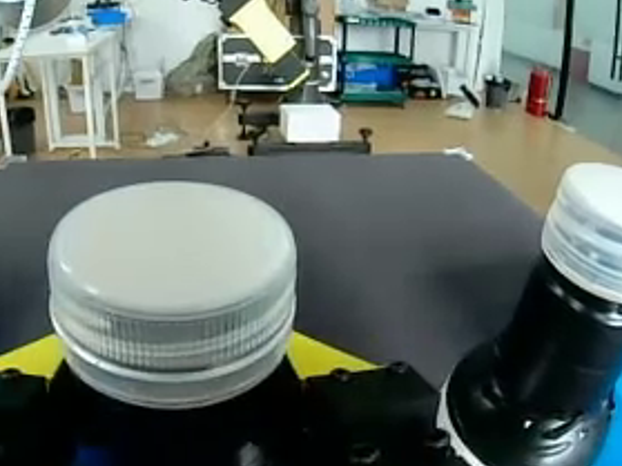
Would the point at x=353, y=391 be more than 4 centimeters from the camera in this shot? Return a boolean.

true

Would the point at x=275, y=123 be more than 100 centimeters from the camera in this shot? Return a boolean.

true

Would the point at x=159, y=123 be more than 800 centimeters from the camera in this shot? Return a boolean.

false

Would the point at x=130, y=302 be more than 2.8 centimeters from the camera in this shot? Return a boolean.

true

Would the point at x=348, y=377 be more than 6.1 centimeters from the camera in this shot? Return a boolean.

true

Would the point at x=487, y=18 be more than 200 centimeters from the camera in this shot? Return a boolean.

true

